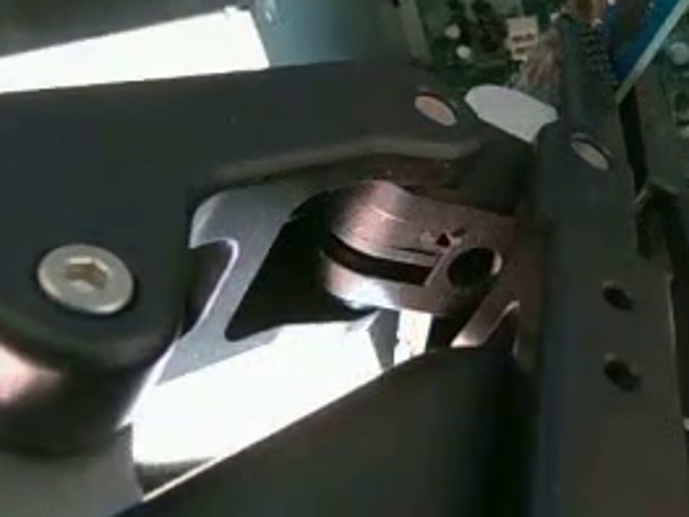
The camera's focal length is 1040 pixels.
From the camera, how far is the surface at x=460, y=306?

Looks like 12 cm.

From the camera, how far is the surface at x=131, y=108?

Looks like 10 cm.

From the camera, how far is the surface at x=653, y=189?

Looks like 13 cm.

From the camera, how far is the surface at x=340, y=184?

Looks like 11 cm.

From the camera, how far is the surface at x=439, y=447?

Looks like 8 cm.

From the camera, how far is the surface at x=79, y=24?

Looks like 23 cm.

